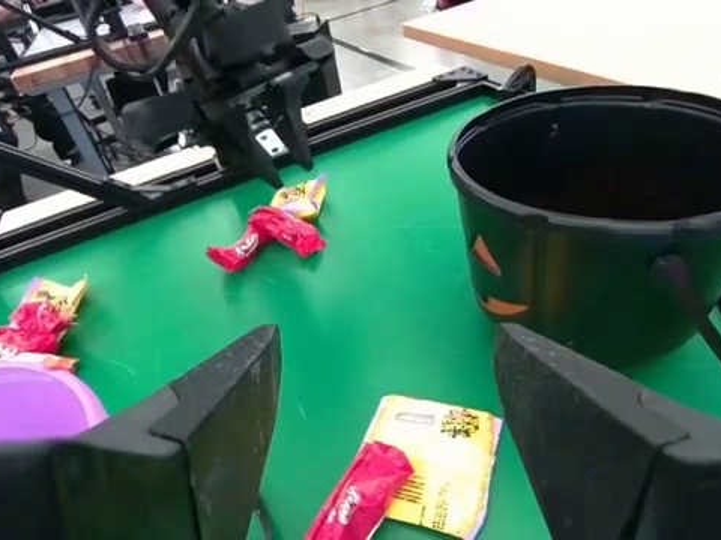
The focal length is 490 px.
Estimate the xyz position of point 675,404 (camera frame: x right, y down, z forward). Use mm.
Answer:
(45, 19, 71)

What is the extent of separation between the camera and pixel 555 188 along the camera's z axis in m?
0.386

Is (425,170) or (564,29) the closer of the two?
(425,170)

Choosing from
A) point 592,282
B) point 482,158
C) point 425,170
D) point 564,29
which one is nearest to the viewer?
point 592,282

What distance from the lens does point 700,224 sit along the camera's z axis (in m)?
0.219

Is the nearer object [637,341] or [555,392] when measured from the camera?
[555,392]

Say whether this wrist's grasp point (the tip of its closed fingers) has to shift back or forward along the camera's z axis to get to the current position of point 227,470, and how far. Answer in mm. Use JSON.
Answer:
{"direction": "back", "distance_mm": 37}

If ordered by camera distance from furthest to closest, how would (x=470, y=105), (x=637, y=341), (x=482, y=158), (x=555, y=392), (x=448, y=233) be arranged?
1. (x=470, y=105)
2. (x=448, y=233)
3. (x=482, y=158)
4. (x=637, y=341)
5. (x=555, y=392)

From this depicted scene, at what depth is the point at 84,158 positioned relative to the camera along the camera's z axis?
1.783 metres

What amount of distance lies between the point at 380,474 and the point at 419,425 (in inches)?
1.89

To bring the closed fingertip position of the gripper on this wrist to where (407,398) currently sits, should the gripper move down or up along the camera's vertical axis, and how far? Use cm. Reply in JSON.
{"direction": "down", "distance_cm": 7.0}

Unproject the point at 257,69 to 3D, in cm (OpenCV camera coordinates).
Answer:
(-8.3, -16.2, 38.8)

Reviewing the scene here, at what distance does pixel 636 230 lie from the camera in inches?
8.84

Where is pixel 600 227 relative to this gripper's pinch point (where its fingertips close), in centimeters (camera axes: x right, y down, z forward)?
(10.5, -3.8, 12.0)

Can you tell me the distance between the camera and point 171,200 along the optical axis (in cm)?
60.7

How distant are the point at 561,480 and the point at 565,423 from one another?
0.010m

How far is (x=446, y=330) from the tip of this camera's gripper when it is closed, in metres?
0.275

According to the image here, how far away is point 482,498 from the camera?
0.270 metres

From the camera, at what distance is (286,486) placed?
11.74 inches

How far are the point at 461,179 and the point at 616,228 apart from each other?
0.085 metres

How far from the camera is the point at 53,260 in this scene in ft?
1.840

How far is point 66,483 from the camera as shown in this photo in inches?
1.45

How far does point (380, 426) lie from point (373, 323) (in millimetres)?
99

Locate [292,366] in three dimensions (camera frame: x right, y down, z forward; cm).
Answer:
(-5.3, 7.4, 37.3)

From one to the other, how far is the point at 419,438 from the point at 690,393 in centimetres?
16.7

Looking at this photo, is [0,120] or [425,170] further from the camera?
[0,120]

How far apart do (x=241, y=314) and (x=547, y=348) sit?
0.367m
